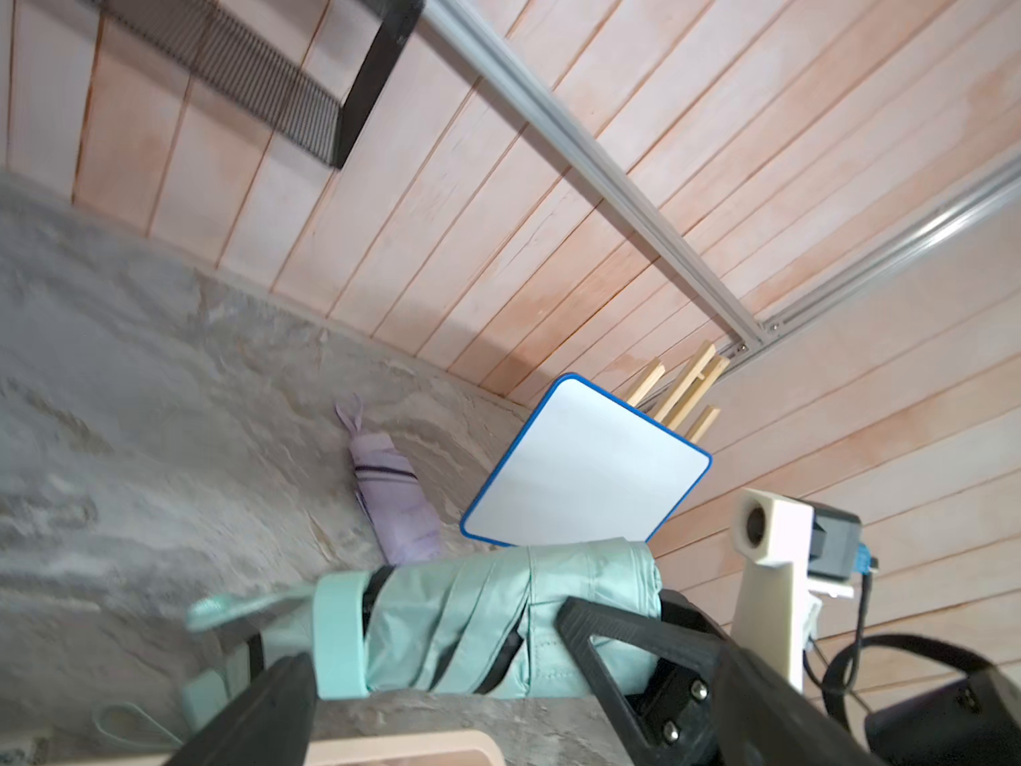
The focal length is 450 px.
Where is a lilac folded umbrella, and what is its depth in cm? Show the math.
Pixel: (393, 501)
Endpoints: (356, 495), (413, 468)
Size in pixels = sqrt((413 - 356)^2 + (495 - 468)^2) = 63 px
Real size: about 7.0 cm
Depth = focal length * real size / size in pixels = 450 * 7.0 / 63 = 50.0 cm
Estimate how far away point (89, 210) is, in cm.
48.1
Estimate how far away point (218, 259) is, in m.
0.560
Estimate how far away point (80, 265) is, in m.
0.448
